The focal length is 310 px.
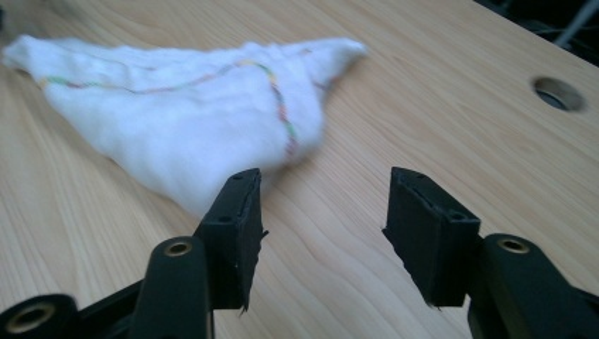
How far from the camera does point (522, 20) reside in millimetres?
1667

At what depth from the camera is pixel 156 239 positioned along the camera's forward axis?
0.169 metres

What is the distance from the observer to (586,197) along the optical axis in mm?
220

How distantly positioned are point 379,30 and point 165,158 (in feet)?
0.839

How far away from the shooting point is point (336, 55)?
25.8 centimetres

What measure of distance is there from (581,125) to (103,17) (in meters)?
0.435

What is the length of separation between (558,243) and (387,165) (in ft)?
0.386

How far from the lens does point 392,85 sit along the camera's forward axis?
268 millimetres

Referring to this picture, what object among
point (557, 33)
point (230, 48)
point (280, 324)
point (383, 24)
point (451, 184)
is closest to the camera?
point (280, 324)

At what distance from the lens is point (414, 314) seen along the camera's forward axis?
0.531 feet

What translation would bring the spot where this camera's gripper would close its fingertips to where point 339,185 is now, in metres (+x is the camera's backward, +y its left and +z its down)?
(-0.090, -0.018, 0.004)

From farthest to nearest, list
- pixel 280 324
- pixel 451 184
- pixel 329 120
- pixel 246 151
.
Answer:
1. pixel 329 120
2. pixel 451 184
3. pixel 246 151
4. pixel 280 324

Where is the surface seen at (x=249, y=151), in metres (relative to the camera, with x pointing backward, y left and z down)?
(-0.175, 0.028, -0.010)

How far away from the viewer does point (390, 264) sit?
0.176m

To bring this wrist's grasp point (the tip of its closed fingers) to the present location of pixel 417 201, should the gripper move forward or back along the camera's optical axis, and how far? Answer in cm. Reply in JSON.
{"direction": "back", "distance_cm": 3.1}

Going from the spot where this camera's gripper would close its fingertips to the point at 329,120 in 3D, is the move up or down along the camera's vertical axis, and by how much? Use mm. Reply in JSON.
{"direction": "up", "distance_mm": 44}

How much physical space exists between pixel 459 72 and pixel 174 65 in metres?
0.256

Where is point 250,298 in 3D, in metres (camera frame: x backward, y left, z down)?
(-0.157, 0.025, 0.067)

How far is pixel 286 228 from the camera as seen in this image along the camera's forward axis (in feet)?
0.596

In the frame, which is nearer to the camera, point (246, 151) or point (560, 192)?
point (246, 151)

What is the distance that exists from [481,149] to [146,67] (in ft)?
0.883

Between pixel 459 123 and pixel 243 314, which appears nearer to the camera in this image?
pixel 243 314

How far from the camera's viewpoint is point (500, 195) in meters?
0.213

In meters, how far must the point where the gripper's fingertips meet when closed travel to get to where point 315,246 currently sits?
0.075

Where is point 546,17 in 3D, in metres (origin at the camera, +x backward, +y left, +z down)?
(-1.654, -1.339, -0.822)

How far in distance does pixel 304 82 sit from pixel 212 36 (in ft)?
0.366

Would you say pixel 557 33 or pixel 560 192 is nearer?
pixel 560 192
